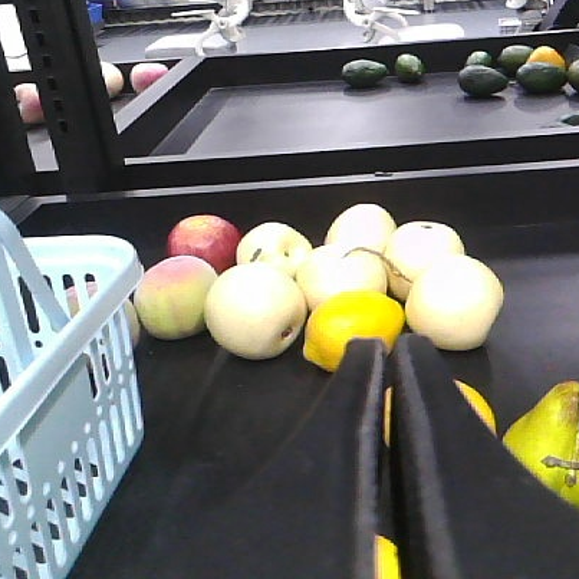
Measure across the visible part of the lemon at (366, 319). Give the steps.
Physical size ≈ 8.5 cm
Opposite edges: (305, 343), (401, 307)
Size in the image = √((401 - 305)² + (343 - 307)²) = 103 px
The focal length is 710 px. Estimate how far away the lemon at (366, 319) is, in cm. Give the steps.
Distance from the camera = focal length · physical size / size in the image = 710 · 8.5 / 103 = 58.6 cm
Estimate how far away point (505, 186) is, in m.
0.82
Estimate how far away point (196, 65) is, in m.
1.51
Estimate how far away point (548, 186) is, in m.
0.82
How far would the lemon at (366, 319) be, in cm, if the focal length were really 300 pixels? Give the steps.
Distance from the camera = focal length · physical size / size in the image = 300 · 8.5 / 103 = 24.8 cm
